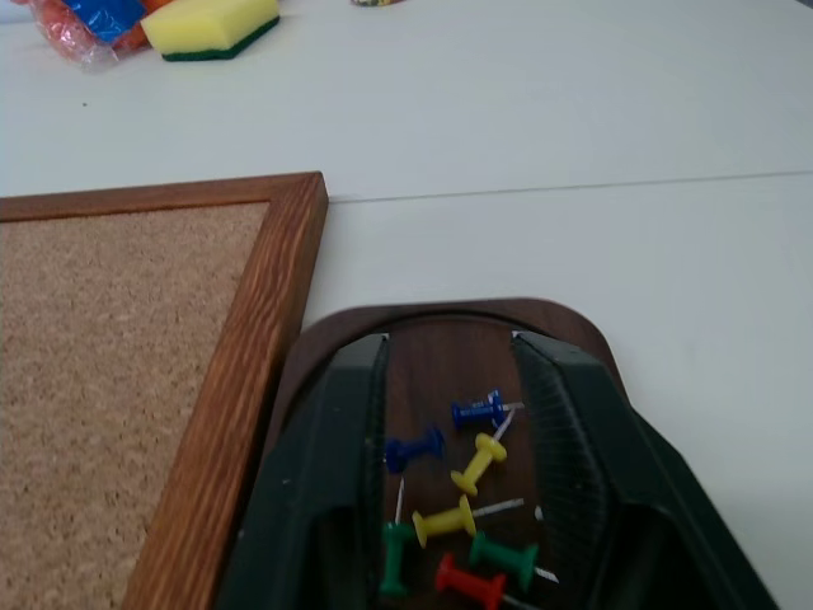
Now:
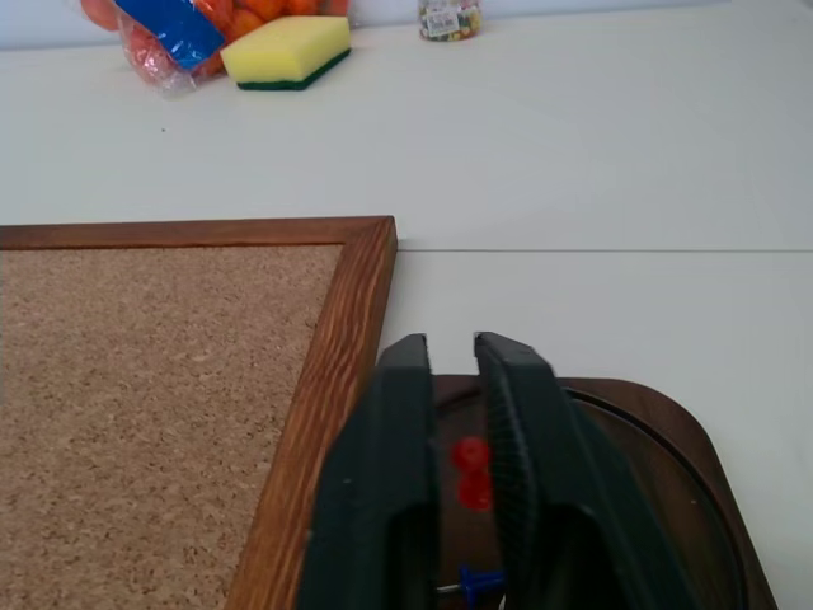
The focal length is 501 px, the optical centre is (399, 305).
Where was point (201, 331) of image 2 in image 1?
[125, 291]
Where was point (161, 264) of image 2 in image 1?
[83, 232]
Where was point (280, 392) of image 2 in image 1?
[204, 341]
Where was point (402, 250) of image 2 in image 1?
[333, 203]
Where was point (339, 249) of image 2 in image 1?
[266, 206]
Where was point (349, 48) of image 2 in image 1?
[278, 16]
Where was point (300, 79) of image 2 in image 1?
[227, 48]
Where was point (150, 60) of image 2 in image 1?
[66, 33]
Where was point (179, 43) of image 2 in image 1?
[96, 15]
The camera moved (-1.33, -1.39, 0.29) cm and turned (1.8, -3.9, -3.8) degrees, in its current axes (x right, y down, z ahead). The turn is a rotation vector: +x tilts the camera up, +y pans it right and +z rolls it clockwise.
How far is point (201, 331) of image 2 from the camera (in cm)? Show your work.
In image 1: (125, 291)
Lens distortion: small
Corrected for the turn = (125, 291) rotated by (-1.8, 3.9, 3.8) degrees = (169, 291)
Parallax in y = 291 - 331 = -40 px
Pixels from centre = 291 - 305 = -14 px
Depth = (focal length × move down - pixels from centre × move ahead) / parallax = (501 × (-1.39) - (-14) × 0.29) / (-40) = (-696.39 - (-4.06)) / (-40) = -692.33 / (-40) = 17.3 cm
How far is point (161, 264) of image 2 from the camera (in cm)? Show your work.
In image 1: (83, 232)
Lens distortion: small
Corrected for the turn = (83, 232) rotated by (-1.8, 3.9, 3.8) degrees = (135, 232)
Parallax in y = 232 - 264 = -32 px
Pixels from centre = 232 - 305 = -73 px
Depth = (focal length × move down - pixels from centre × move ahead) / parallax = (501 × (-1.39) - (-73) × 0.29) / (-32) = (-696.39 - (-21.17)) / (-32) = -675.22 / (-32) = 21.1 cm
